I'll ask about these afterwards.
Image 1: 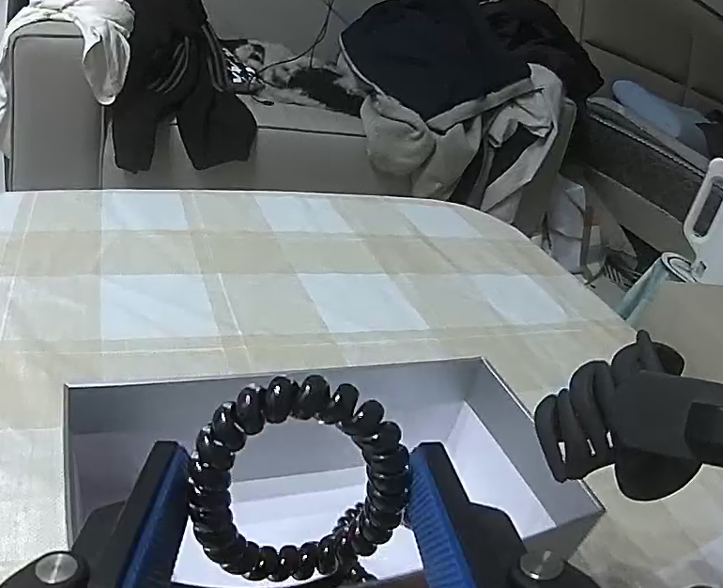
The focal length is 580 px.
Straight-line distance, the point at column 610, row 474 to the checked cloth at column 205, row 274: 29.7 cm.
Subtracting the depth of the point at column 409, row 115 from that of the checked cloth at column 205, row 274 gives -81.1 cm.
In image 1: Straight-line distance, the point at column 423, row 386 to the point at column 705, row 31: 300.8 cm.
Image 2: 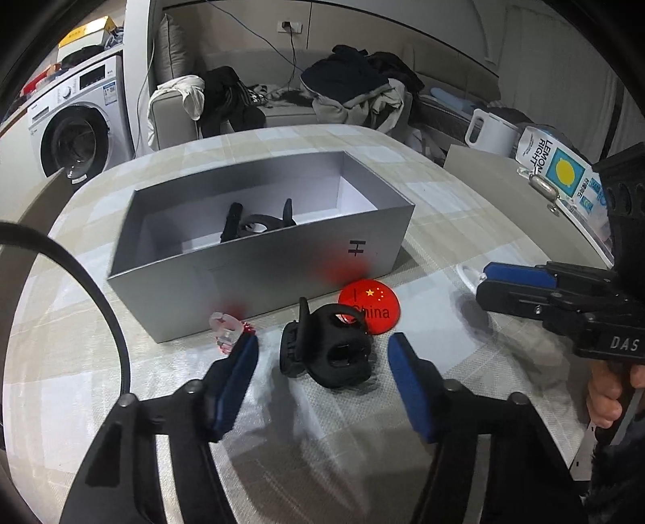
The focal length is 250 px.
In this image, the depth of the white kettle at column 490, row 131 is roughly 62.2 cm.
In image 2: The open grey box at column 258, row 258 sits 12.2 cm from the camera.
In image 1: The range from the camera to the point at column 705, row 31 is 231.2 cm.
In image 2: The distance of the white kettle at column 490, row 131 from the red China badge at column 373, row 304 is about 90.1 cm.
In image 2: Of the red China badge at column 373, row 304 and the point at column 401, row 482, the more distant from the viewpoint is the red China badge at column 373, row 304.
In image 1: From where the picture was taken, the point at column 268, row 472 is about 24.5 cm away.
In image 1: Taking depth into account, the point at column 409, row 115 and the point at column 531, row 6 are 57.2 cm apart.
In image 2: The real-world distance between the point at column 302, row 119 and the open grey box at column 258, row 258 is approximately 110.1 cm.
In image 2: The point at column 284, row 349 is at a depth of 12.7 cm.
